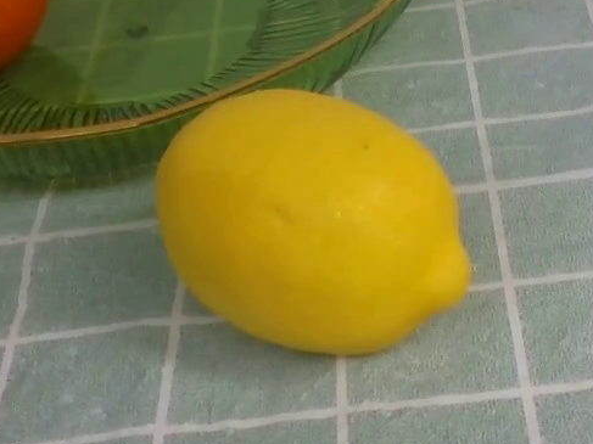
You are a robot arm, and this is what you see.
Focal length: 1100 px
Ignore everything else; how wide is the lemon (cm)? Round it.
My estimate is 8 cm.

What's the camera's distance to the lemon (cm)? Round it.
That's 26 cm.

